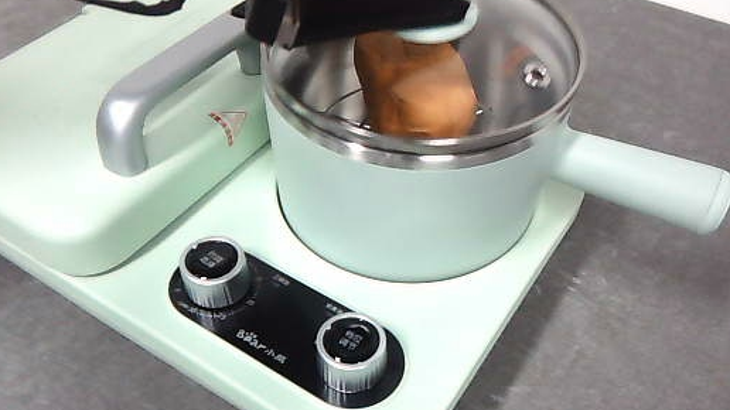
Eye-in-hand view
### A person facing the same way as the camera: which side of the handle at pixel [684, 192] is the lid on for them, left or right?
left

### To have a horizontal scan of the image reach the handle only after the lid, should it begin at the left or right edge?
left

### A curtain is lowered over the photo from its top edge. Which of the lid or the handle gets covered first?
the lid

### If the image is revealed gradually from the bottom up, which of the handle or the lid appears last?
the lid

